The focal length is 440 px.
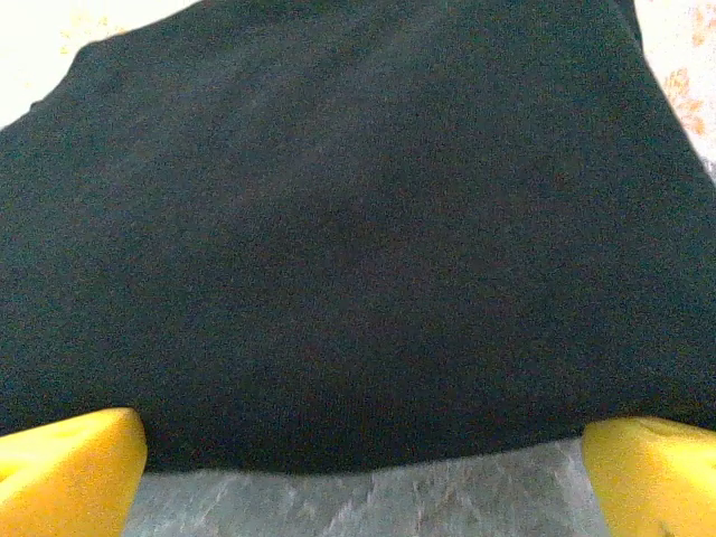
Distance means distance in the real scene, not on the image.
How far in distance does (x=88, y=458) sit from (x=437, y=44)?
5.46 inches

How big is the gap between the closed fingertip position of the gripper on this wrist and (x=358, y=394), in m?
0.008

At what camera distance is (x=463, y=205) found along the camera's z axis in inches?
4.36

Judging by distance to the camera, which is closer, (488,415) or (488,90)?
(488,415)

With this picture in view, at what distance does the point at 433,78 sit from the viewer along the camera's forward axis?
0.426ft

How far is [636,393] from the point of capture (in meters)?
0.08

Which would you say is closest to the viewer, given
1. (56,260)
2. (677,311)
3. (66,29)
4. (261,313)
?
(677,311)

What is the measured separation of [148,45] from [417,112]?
151 millimetres

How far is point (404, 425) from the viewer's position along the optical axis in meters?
0.10

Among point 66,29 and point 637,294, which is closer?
point 637,294

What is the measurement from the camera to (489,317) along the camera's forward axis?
0.10 m

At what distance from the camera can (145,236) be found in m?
0.13

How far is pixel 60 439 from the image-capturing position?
7.6 cm

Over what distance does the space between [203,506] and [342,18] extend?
19.4cm

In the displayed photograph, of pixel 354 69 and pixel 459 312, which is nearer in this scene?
pixel 459 312

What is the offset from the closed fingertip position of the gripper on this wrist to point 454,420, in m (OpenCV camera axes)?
(0.019, -0.002, 0.000)

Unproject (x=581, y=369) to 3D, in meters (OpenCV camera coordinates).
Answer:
(0.044, 0.021, 0.088)

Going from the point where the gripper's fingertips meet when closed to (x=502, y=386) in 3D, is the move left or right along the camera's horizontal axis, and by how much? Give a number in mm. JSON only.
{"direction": "right", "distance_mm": 29}

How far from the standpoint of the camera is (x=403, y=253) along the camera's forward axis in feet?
0.36

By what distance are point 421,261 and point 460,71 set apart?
2.46 inches

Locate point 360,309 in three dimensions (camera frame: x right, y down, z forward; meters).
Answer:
(0.000, 0.011, 0.104)

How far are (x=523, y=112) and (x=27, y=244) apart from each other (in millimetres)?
162

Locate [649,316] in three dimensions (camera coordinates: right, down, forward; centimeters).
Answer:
(5.8, 1.0, 8.8)

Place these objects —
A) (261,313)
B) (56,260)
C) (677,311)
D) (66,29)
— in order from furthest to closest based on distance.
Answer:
(66,29) > (56,260) > (261,313) > (677,311)

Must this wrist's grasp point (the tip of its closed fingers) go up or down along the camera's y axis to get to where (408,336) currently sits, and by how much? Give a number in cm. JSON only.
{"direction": "up", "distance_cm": 1.9}

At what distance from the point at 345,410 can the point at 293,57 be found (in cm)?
13.1

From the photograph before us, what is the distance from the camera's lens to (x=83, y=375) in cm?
11.1
